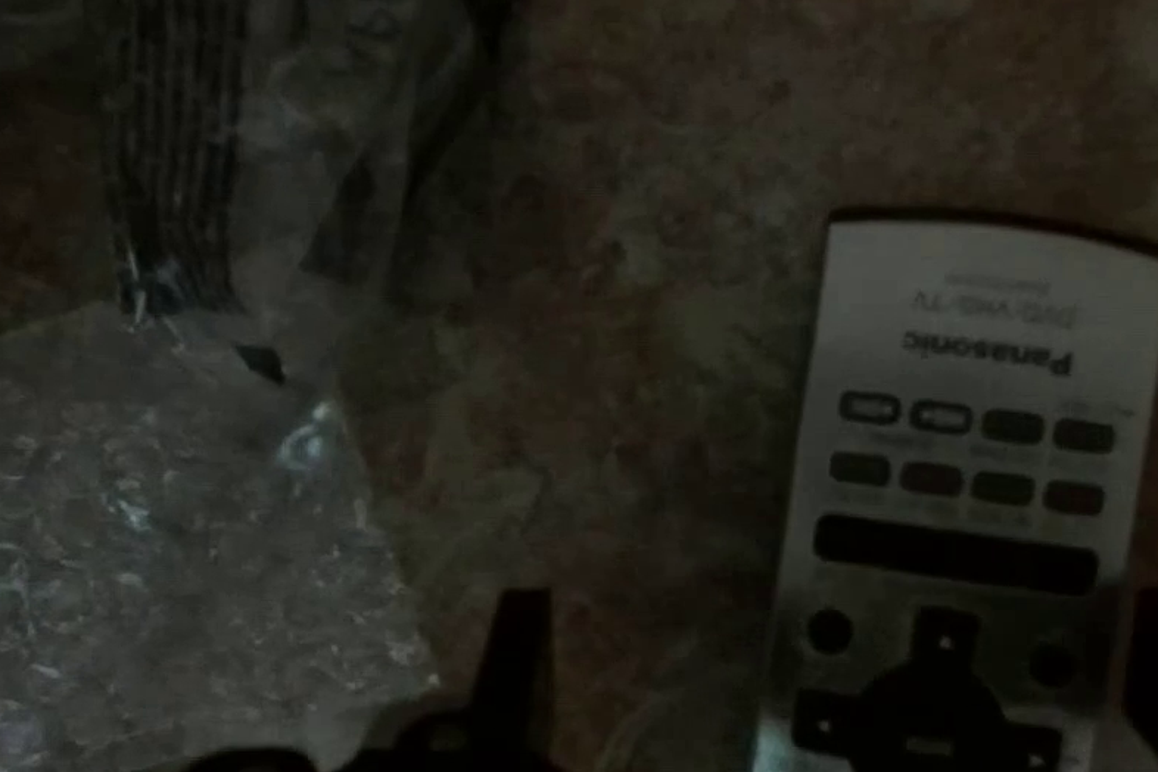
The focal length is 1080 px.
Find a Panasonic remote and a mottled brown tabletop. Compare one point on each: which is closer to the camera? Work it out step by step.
Panasonic remote: pixel (956, 547), depth ≈ 15.0 cm
Mottled brown tabletop: pixel (607, 435), depth ≈ 18.0 cm
Comparison: 15.0 < 18.0
Closer: Panasonic remote
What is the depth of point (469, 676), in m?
0.182
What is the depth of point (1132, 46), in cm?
17.1
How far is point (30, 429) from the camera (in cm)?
17.9
